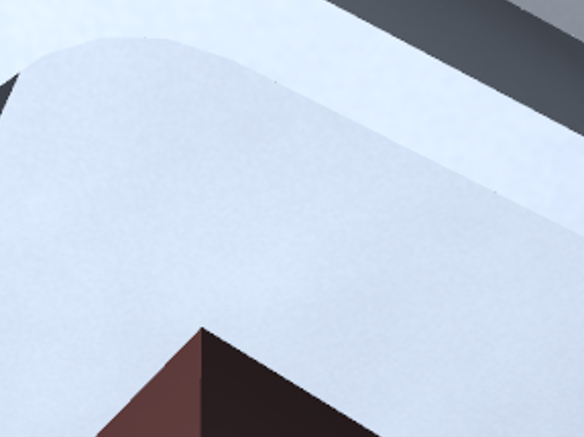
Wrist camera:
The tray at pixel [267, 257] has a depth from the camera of 104 mm.
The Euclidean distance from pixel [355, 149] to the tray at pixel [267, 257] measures 18 mm.
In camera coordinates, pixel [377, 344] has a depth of 113 mm.
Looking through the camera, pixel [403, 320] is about 111 mm away.
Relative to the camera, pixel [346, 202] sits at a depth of 101 mm.
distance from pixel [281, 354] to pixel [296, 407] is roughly 7 mm
